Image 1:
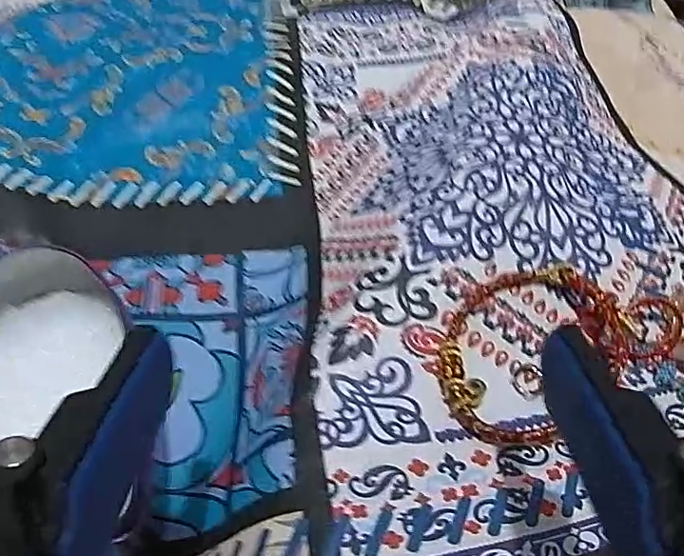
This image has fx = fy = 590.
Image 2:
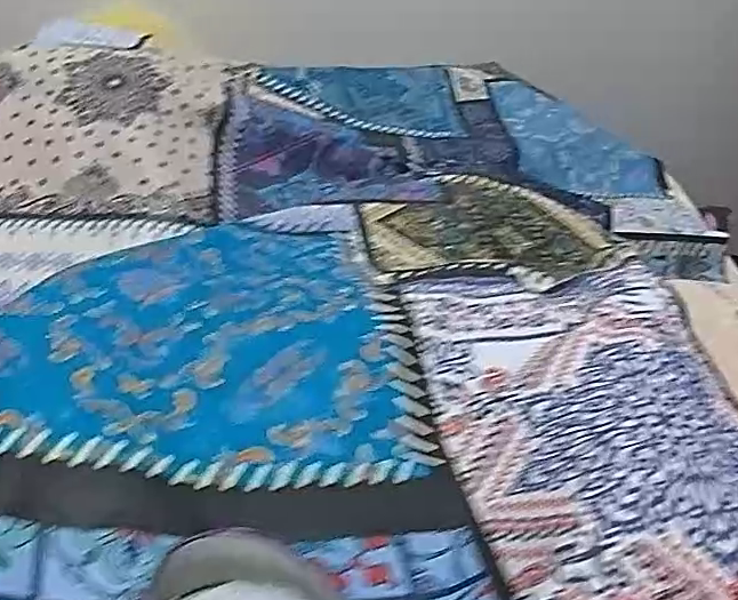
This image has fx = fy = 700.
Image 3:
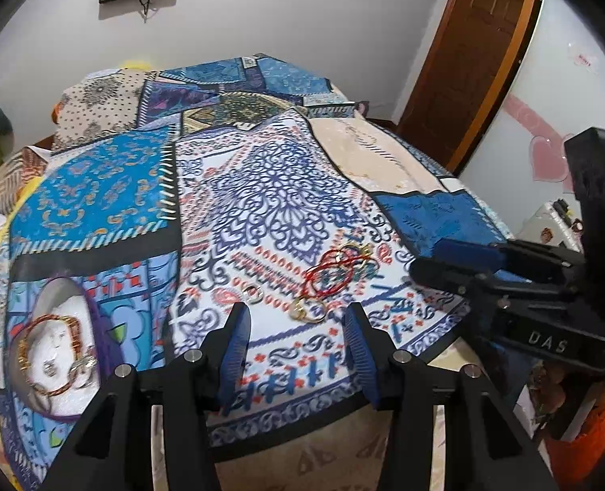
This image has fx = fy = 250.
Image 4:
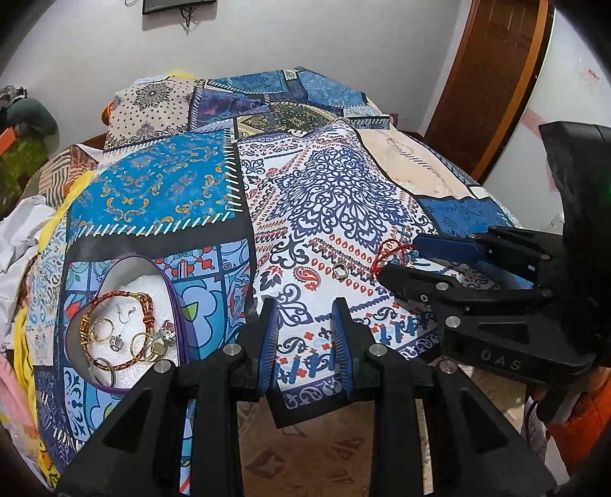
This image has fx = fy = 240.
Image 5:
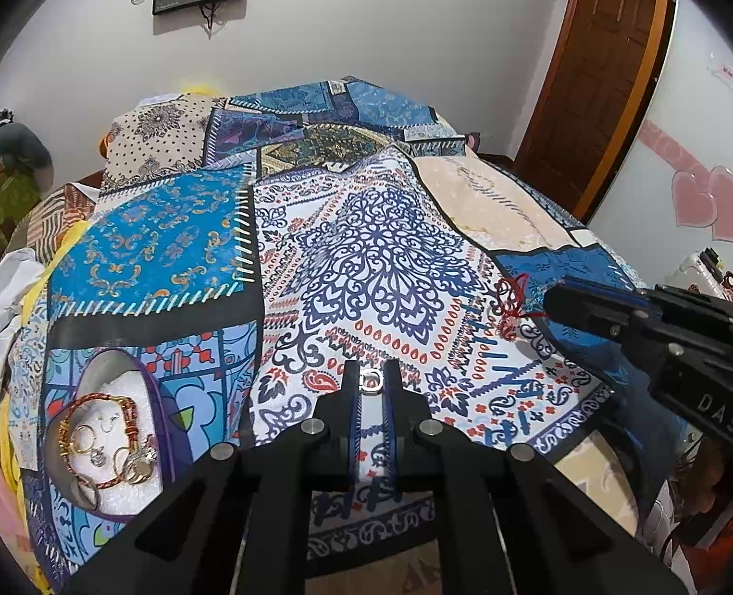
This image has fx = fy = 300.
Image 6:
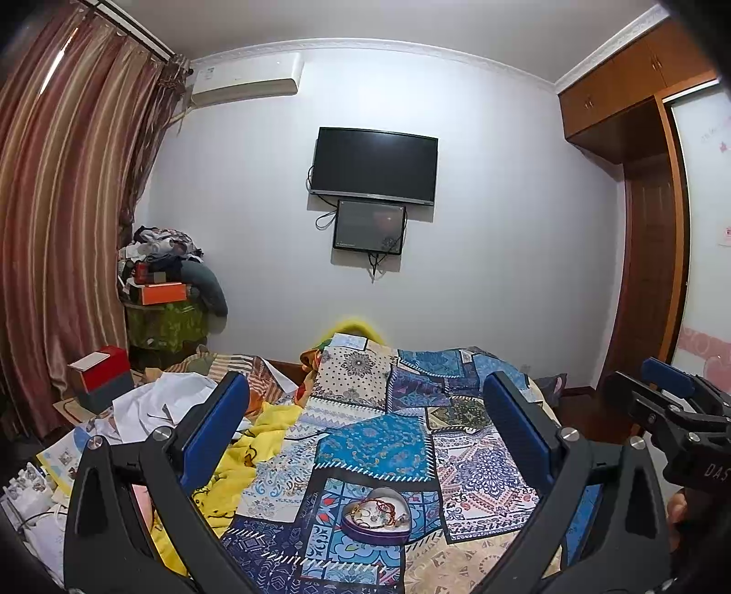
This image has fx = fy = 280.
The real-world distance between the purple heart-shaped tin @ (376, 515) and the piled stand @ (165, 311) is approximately 1.474 metres.
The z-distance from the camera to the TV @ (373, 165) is 1.526 metres.
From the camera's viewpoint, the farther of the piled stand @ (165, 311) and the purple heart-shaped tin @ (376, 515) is the piled stand.
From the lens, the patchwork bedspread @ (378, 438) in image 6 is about 0.519 metres away.
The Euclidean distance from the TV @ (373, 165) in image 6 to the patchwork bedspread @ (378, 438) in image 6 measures 1.457 metres.
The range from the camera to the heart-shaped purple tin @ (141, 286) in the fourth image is 0.131 metres.
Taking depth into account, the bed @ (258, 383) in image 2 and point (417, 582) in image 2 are 0.117 metres apart.
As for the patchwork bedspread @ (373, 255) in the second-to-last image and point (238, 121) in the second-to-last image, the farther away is point (238, 121) in the second-to-last image.
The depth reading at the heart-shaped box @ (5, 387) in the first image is 0.159 metres.
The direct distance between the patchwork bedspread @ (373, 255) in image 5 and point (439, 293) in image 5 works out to 0.044 metres.
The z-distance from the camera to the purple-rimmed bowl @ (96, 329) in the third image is 0.099 metres.
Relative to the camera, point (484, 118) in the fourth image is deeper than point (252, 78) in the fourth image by 0.543 metres.
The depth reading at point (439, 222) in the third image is 0.209 metres.
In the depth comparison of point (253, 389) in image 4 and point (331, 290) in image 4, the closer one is point (253, 389) in image 4.
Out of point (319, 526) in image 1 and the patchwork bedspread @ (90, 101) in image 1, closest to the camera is point (319, 526) in image 1.
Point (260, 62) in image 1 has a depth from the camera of 0.287 metres.
